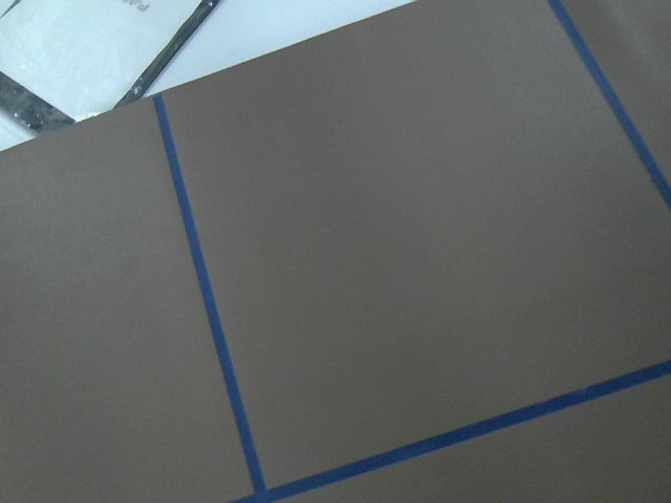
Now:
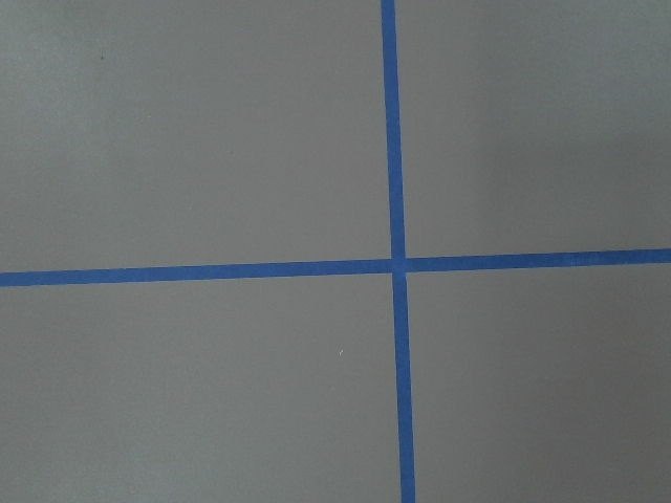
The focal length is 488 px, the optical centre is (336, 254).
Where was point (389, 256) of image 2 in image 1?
[252, 491]
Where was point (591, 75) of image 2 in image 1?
[375, 292]
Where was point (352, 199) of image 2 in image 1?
[209, 451]
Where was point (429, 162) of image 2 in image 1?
[264, 401]
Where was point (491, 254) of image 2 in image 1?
[334, 468]
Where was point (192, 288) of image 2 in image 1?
out of view
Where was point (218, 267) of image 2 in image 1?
out of view
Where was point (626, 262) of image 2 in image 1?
[451, 444]
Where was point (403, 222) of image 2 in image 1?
[255, 460]
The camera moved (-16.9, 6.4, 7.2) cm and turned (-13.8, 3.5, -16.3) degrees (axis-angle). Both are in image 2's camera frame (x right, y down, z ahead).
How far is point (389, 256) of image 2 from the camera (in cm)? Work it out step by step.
In image 1: (252, 491)
Lens distortion: small
With the camera's turn undone = (252, 491) rotated by (13.8, -3.5, 16.3) degrees = (185, 328)
Parallax in x = 185 - 389 = -204 px
Pixels from centre = 185 - 336 = -151 px
Depth = (focal length * move right - pixels from centre * move ahead) / parallax = (488 * (-16.9) - (-151) * 7.2) / (-204) = (-8247.2 - (-1087.2)) / (-204) = -7160 / (-204) = 35.1 cm
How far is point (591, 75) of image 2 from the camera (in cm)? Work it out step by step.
In image 1: (375, 292)
Lens distortion: small
With the camera's turn undone = (375, 292) rotated by (13.8, -3.5, 16.3) degrees = (350, 181)
Parallax in x = 350 - 591 = -241 px
Pixels from centre = 350 - 336 = 14 px
Depth = (focal length * move right - pixels from centre * move ahead) / parallax = (488 * (-16.9) - 14 * 7.2) / (-241) = (-8247.2 - 100.8) / (-241) = -8348 / (-241) = 34.6 cm
